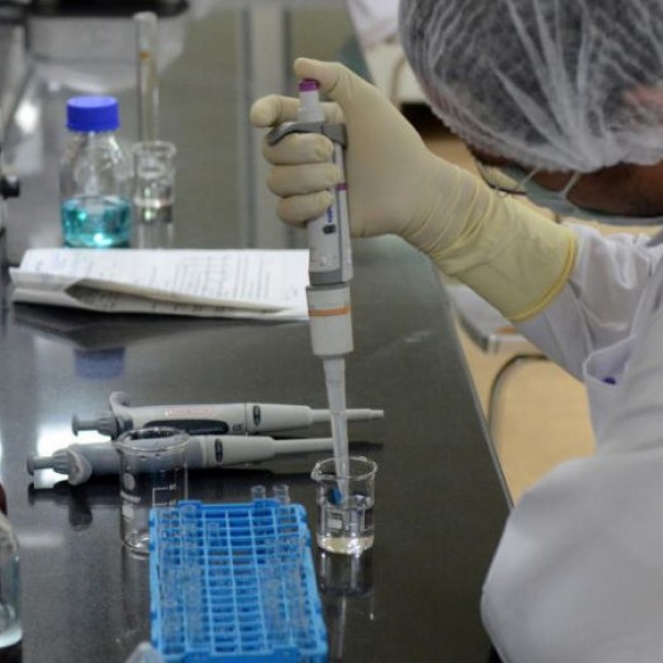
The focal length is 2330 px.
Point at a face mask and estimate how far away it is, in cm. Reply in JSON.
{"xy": [554, 199], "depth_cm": 153.3}
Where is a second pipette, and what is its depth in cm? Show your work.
Pixel: (327, 272)
Opposite edges: (314, 83), (344, 494)
Apparent size = √((344 − 314)² + (494 − 83)²) = 412 px
Real size ≈ 28.0 cm
Depth = focal length × real size / apparent size = 2330 × 28.0 / 412 = 158.3 cm
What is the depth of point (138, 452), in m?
1.515
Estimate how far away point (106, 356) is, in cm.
179.5
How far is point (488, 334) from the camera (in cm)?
248.2
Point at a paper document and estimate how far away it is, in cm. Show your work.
Pixel: (167, 282)
Opposite edges: (12, 277), (306, 284)
Apparent size = √((306 − 12)² + (284 − 277)²) = 294 px
Real size ≈ 24.2 cm
Depth = focal length × real size / apparent size = 2330 × 24.2 / 294 = 191.8 cm
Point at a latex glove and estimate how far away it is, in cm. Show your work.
Pixel: (413, 196)
Opposite edges: (259, 101), (561, 286)
Apparent size = √((561 − 259)² + (286 − 101)²) = 354 px
Real size ≈ 27.2 cm
Depth = focal length × real size / apparent size = 2330 × 27.2 / 354 = 179.0 cm
